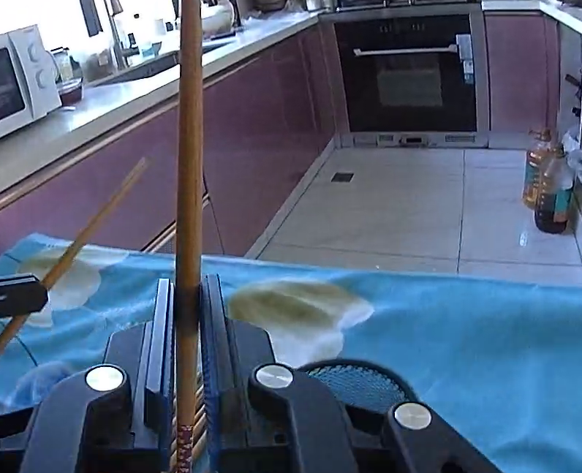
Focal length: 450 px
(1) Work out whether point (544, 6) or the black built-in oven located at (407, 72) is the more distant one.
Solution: the black built-in oven located at (407, 72)
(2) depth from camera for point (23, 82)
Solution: approx. 89 centimetres
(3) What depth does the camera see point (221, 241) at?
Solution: approx. 149 centimetres
